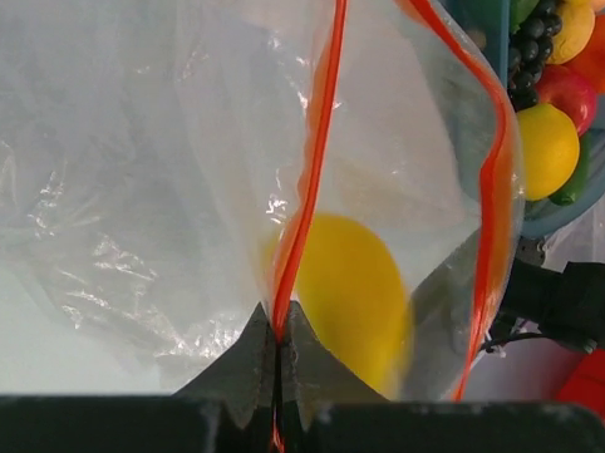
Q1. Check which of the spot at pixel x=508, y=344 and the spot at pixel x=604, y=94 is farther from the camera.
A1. the spot at pixel x=508, y=344

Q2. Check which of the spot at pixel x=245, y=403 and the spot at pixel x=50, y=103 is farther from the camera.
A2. the spot at pixel x=50, y=103

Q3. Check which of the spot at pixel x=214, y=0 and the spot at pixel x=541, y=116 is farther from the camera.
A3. the spot at pixel x=541, y=116

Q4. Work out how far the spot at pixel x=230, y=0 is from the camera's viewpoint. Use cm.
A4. approx. 29.7 cm

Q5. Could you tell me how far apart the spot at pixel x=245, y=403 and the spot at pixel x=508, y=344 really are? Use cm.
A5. approx. 65.3 cm

